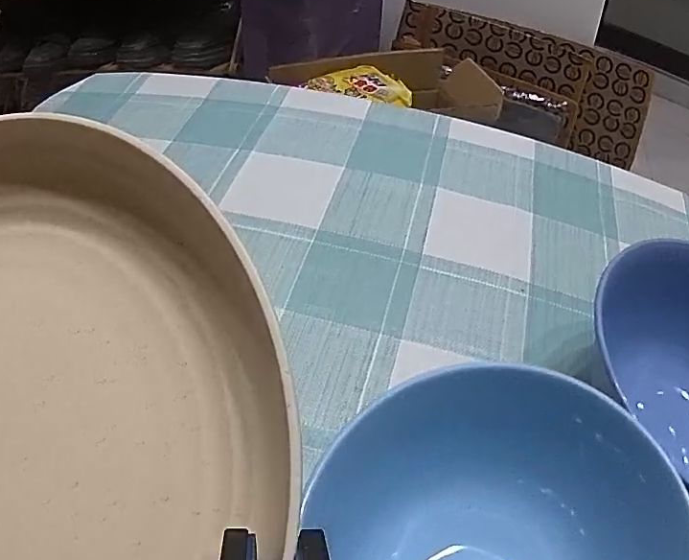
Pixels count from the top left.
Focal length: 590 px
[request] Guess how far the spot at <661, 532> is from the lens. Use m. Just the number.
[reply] 0.208
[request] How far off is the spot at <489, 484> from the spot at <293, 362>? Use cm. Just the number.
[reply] 13.4
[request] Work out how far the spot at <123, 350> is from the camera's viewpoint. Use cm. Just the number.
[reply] 14.8
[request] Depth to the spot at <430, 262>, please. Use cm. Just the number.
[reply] 40.0
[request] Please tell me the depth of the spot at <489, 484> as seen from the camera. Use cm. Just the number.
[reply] 26.4
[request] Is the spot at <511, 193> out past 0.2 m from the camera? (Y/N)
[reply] Y
